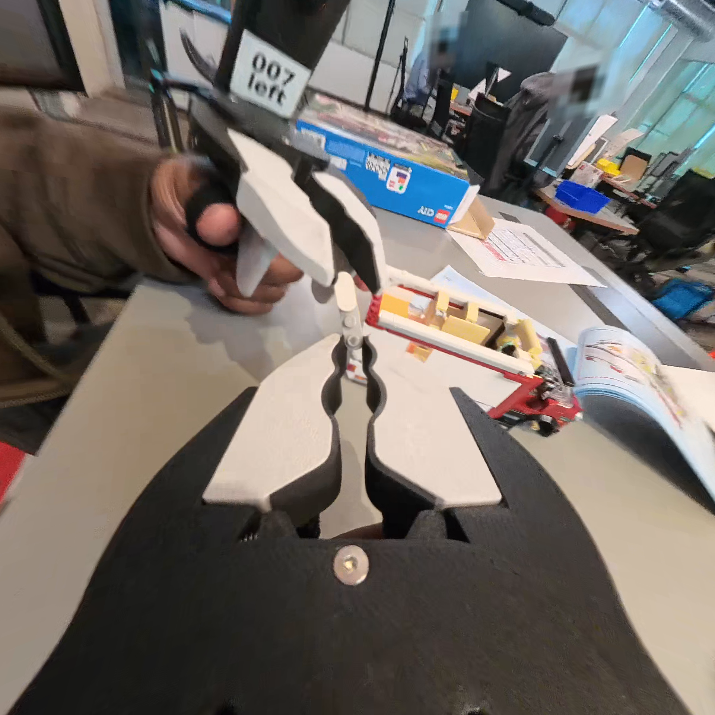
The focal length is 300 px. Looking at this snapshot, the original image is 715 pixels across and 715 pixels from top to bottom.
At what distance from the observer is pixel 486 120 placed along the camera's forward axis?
1905 mm

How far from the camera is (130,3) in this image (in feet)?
9.692

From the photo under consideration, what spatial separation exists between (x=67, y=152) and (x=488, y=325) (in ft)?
1.044

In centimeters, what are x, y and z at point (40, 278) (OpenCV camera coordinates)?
(-26.2, -6.5, 24.8)

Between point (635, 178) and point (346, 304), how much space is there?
581.1 cm

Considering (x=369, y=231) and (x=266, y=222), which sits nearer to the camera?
(x=266, y=222)

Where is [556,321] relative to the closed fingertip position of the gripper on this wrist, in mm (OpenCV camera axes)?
(266, -39, 254)

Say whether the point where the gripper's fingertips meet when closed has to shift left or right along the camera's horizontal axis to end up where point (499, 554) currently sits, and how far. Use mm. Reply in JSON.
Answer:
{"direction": "right", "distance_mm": 27}

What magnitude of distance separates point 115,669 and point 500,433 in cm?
8.3

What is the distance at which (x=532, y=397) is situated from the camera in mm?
228

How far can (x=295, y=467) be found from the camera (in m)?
0.070

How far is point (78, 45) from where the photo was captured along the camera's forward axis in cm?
240.3

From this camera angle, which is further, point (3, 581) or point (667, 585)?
point (667, 585)

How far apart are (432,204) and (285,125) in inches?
13.49

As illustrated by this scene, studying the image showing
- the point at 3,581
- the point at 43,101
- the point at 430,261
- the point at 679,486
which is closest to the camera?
the point at 3,581

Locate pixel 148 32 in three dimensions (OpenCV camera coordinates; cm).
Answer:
(-217.2, -337.8, 312.2)

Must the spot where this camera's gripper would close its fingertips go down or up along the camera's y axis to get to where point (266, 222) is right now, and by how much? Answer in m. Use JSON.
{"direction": "up", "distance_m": 0.045}

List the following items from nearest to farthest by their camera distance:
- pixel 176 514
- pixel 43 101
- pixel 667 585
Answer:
pixel 176 514
pixel 667 585
pixel 43 101

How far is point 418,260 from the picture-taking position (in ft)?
1.311

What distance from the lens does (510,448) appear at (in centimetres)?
7.5

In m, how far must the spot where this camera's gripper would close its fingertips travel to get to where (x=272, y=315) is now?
0.135

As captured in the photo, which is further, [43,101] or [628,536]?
[43,101]

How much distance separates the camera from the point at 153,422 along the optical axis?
171 millimetres

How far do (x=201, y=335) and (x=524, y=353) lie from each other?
0.750ft

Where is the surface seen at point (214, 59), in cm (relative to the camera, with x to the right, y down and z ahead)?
(-131.4, -274.6, 275.9)

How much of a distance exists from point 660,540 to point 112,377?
38.4 centimetres

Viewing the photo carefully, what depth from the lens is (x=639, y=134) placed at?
13.457 ft
